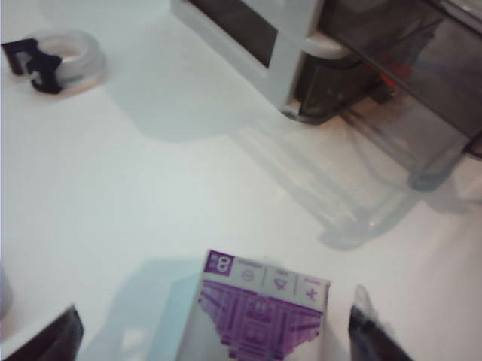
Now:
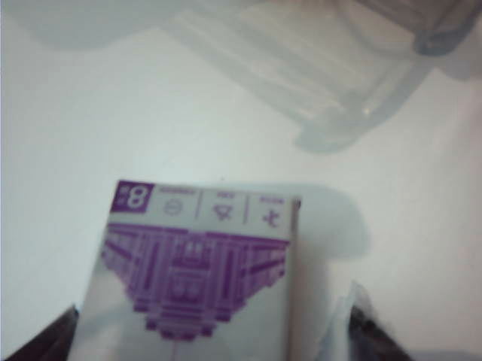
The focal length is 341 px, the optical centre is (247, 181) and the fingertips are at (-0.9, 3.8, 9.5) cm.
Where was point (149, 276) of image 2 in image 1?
[231, 321]
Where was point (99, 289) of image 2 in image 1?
[196, 324]
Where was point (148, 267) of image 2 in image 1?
[231, 314]
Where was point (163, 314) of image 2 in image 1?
[240, 349]
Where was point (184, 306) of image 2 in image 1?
[253, 345]
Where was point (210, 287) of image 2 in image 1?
[271, 335]
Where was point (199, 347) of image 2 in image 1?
out of view
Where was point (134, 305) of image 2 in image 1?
[221, 340]
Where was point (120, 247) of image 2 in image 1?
[212, 297]
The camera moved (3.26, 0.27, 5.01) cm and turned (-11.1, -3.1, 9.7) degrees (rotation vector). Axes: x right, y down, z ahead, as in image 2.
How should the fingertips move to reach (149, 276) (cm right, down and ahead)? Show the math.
In image 1: (231, 321)
Lens distortion: small
With the camera's turn undone = (231, 321) rotated by (11.1, 3.1, -9.7) degrees = (267, 248)
Shift in x = 267 − 149 = 118 px
Pixels from centre = 267 − 247 = 20 px
Depth = (focal length × move right − pixels from centre × move ahead) ÷ shift = (341 × 3.26 − 20 × 5.01) ÷ 118 = (1111.66 − 100.2) ÷ 118 = 1011.46 ÷ 118 = 8.6 cm
Right of the camera = (x − centre x) × depth ÷ focal length = (149 − 247) × 8.6 ÷ 341 = -2.5 cm
Down from the camera = (y − centre y) × depth ÷ focal length = (276 − 181) × 8.6 ÷ 341 = 2.4 cm
Offset = (right, down, depth) − fingertips = (-2.5, 2.4, 8.6) − (-0.9, 3.8, 9.5) = (-1.6, -1.4, -0.9) cm
Is that point where the fingertips would close? maybe
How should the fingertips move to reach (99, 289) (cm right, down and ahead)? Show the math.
In image 1: (196, 324)
Lens distortion: small
With the camera's turn undone = (196, 324) rotated by (11.1, 3.1, -9.7) degrees = (235, 256)
Shift in x = 235 − 99 = 136 px
Pixels from centre = 235 − 247 = -12 px
Depth = (focal length × move right − pixels from centre × move ahead) ÷ shift = (341 × 3.26 − (-12) × 5.01) ÷ 136 = (1111.66 − (-60.12)) ÷ 136 = 1171.78 ÷ 136 = 8.6 cm
Right of the camera = (x − centre x) × depth ÷ focal length = (99 − 247) × 8.6 ÷ 341 = -3.7 cm
Down from the camera = (y − centre y) × depth ÷ focal length = (289 − 181) × 8.6 ÷ 341 = 2.7 cm
Offset = (right, down, depth) − fingertips = (-3.7, 2.7, 8.6) − (-0.9, 3.8, 9.5) = (-2.8, -1.1, -0.9) cm
Is that point where the fingertips would close? maybe
